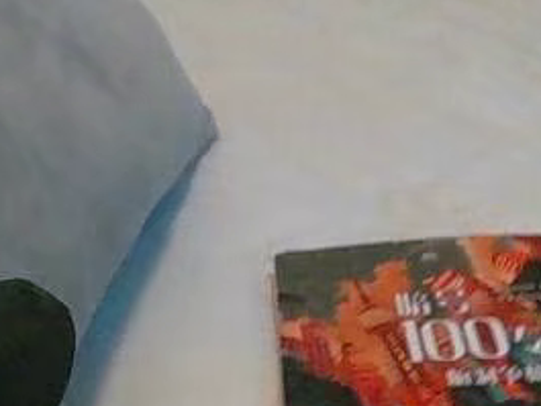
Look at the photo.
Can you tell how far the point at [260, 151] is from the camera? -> Approximately 52.1 cm
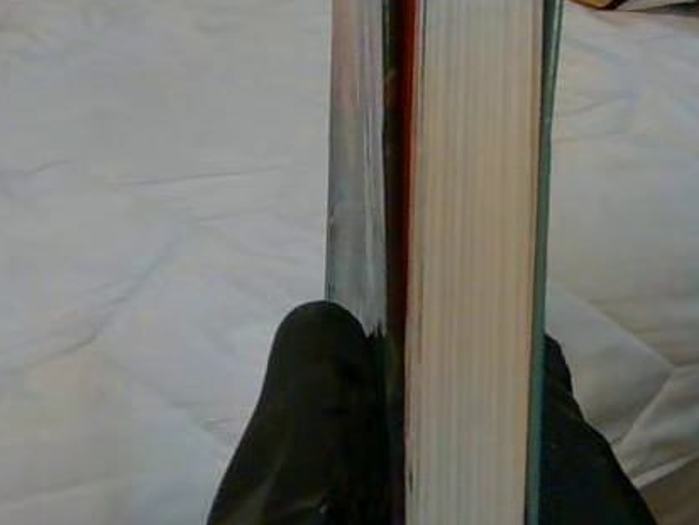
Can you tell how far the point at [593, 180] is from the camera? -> Approximately 35.7 cm
